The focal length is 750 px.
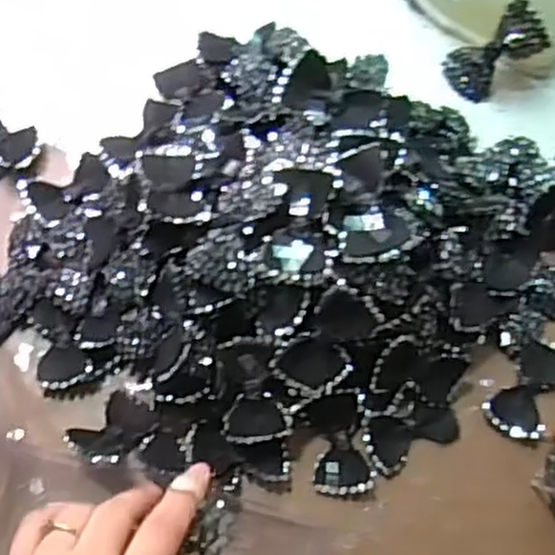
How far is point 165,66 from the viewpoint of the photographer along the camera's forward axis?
2.593ft

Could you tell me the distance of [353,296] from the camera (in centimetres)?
60.9

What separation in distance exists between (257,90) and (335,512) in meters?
0.400

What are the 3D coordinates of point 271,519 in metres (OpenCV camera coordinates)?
(-0.005, 0.217, 0.651)

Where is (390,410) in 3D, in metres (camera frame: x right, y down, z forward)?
(0.101, 0.122, 0.681)

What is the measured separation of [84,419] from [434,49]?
20.12 inches

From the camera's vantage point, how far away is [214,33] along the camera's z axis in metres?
0.805

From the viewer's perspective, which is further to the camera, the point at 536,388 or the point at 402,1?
the point at 402,1

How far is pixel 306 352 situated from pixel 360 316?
5.2 centimetres

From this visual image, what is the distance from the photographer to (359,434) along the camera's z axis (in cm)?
66.6

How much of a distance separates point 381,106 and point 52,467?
1.389 ft

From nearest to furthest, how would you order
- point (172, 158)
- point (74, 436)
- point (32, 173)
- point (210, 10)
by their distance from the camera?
point (74, 436), point (172, 158), point (32, 173), point (210, 10)

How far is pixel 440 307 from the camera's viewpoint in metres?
0.661

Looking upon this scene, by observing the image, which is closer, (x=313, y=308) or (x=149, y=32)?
(x=313, y=308)

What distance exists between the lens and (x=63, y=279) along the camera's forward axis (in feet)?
2.220

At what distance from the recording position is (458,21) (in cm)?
82.3

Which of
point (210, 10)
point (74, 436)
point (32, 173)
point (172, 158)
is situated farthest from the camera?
point (210, 10)

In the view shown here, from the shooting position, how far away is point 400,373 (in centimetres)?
67.3

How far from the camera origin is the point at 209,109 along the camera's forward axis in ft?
2.487

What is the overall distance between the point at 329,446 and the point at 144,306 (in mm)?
206

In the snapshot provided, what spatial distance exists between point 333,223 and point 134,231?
168 millimetres

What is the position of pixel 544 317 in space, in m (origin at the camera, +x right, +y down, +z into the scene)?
(0.246, 0.042, 0.730)

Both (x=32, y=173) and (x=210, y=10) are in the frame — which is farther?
(x=210, y=10)
